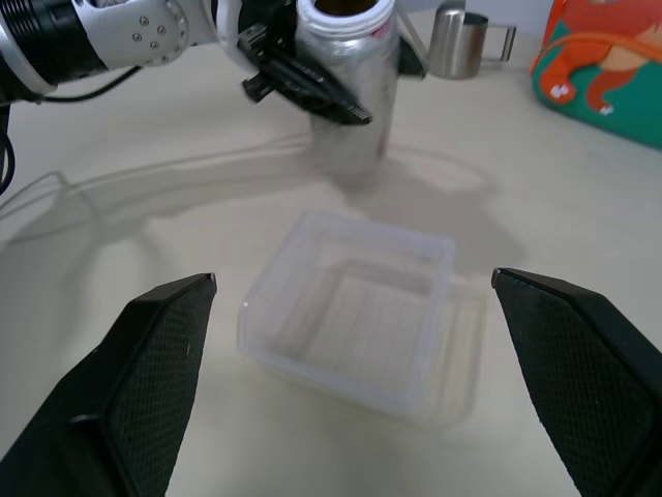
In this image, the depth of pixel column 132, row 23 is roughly 10.5 in.
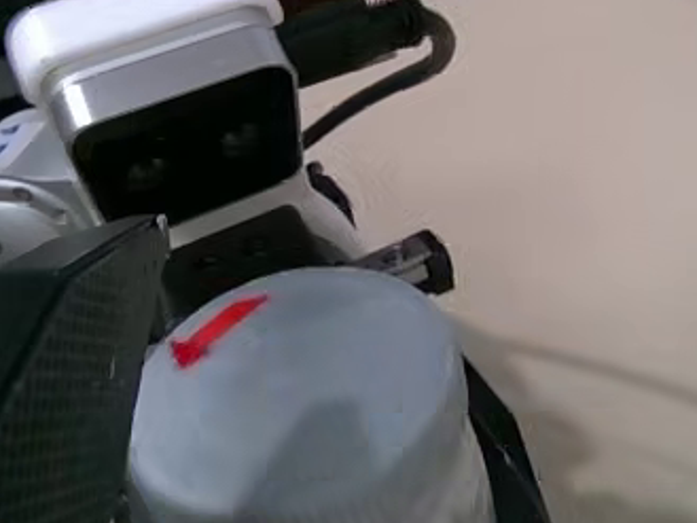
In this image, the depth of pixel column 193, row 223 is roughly 7.2 in.
